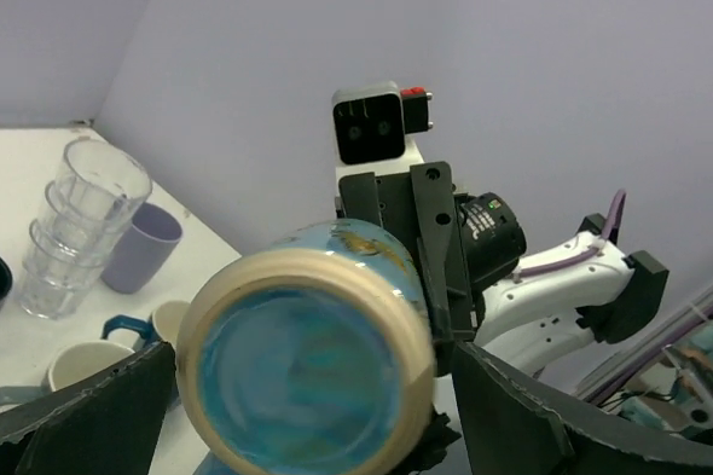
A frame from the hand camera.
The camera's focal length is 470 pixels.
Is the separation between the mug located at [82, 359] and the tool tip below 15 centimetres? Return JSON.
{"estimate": false}
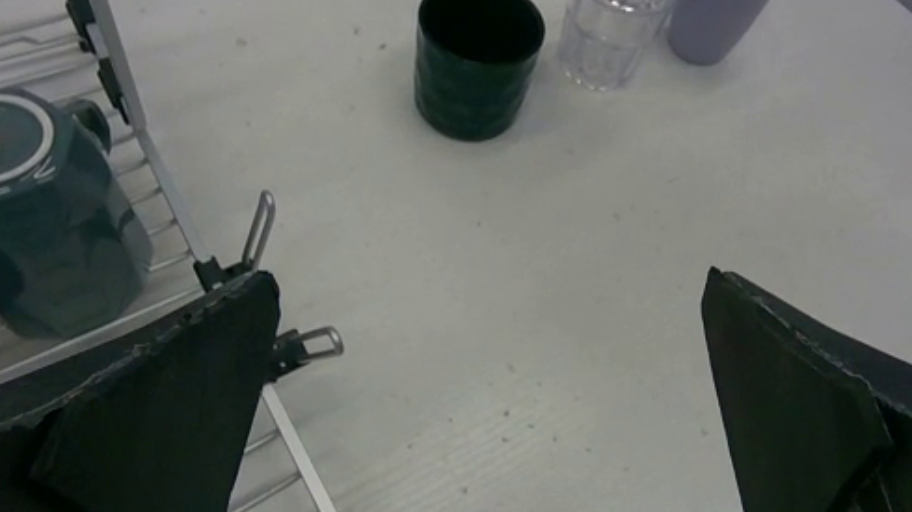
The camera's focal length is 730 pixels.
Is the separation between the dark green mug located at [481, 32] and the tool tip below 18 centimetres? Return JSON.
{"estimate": false}
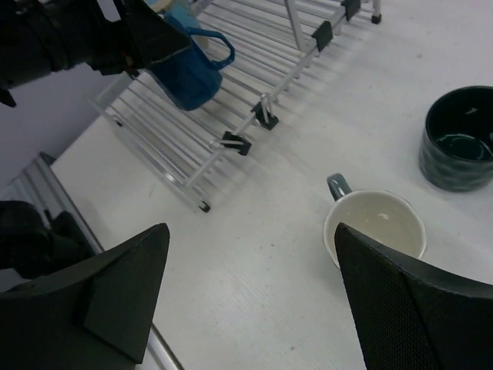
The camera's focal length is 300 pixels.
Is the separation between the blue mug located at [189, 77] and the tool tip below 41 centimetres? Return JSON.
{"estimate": true}
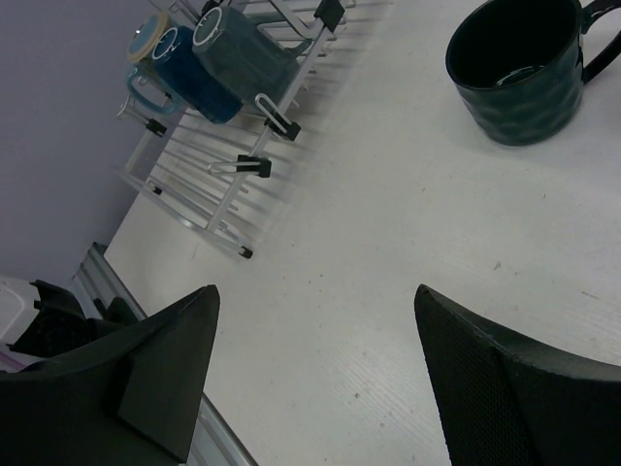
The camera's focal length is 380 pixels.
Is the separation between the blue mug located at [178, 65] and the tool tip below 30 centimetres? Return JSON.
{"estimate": false}
